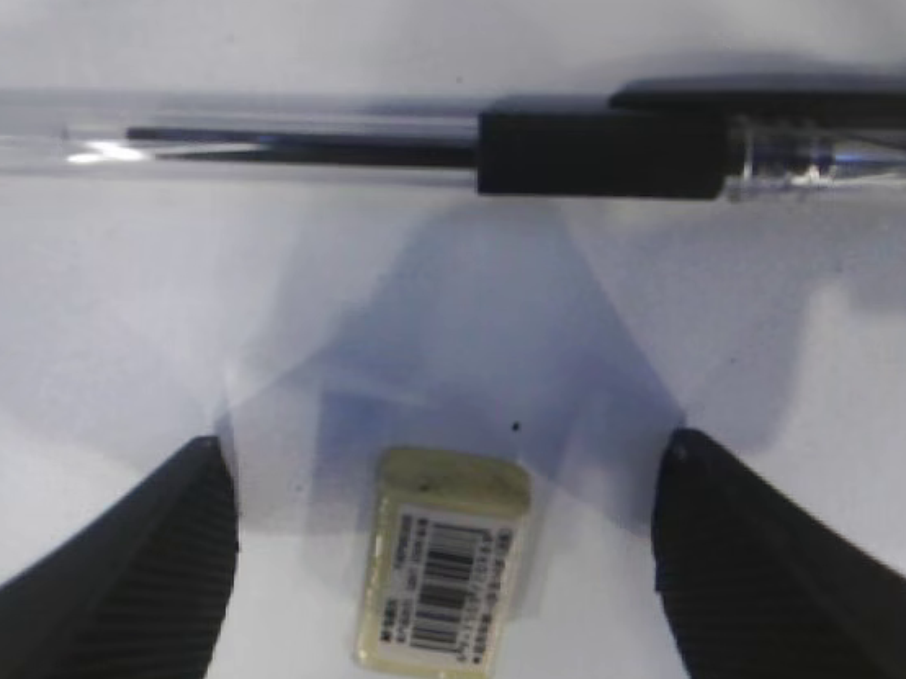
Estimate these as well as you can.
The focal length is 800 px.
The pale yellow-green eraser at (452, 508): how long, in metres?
Estimated 0.034 m.
